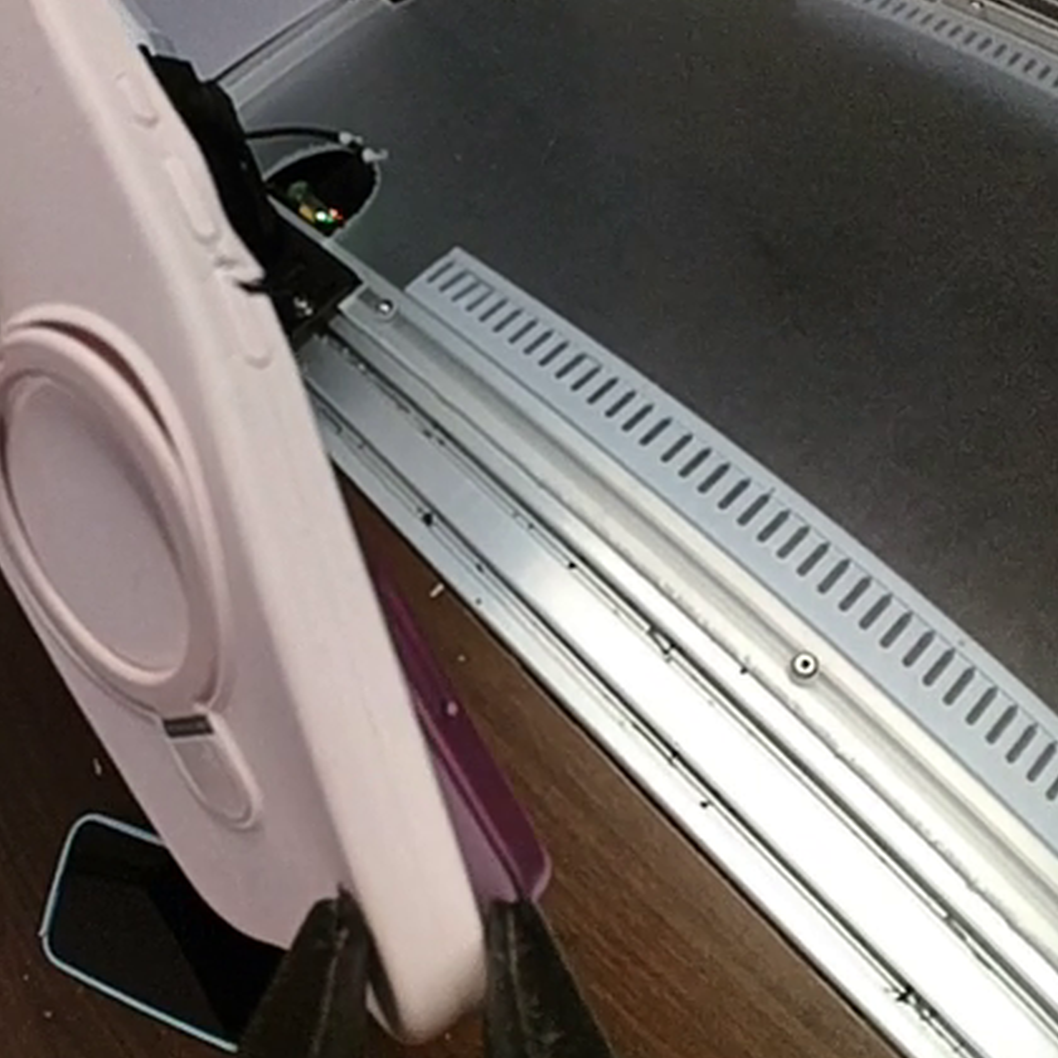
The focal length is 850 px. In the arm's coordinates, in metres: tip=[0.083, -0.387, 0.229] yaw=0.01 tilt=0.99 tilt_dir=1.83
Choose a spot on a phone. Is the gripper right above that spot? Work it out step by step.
Phone: pixel (127, 923)
Spot straight below the gripper: (636, 933)
Offset right in the image ≈ -0.211 m
Offset up in the image ≈ -0.001 m
Image right, in the arm's axes = (cos(yaw), sin(yaw)) = (cos(0.01), sin(0.01)) = (1.000, 0.010)
Image up, in the arm's axes = (-sin(yaw), cos(yaw)) = (-0.010, 1.000)
Move = offset right · image right + offset up · image up = -0.211 · (1.000, 0.010) + (-0.001) · (-0.010, 1.000) = (-0.211, -0.003) m
Target = tip + move = (0.083, -0.387) + (-0.211, -0.003) = (-0.128, -0.390) m
Length of the move = √((-0.211)² + (-0.003)²) = 0.211 m
Lined up (within 0.02 m)? 0.211 ≥ 0.02, so no
